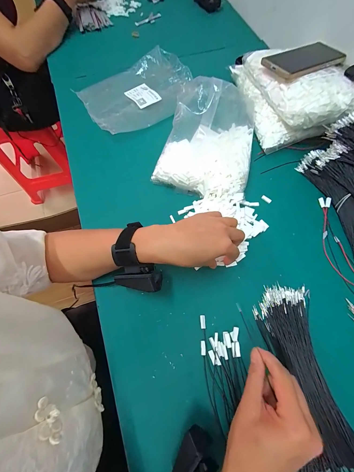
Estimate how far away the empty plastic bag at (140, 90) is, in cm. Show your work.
Opposite edges: (93, 120), (187, 66)
True size ≈ 25.8 cm
Size in pixels = √((187 - 93)² + (120 - 66)²) = 108 px
Focal length ≈ 210 px
Distance = focal length · true size / size in pixels = 210 · 25.8 / 108 = 50.2 cm
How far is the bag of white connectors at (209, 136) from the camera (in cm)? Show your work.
Opposite edges: (226, 81), (193, 192)
True size ≈ 22.5 cm
Size in pixels = √((226 - 193)² + (192 - 81)²) = 116 px
Distance = focal length · true size / size in pixels = 210 · 22.5 / 116 = 40.7 cm
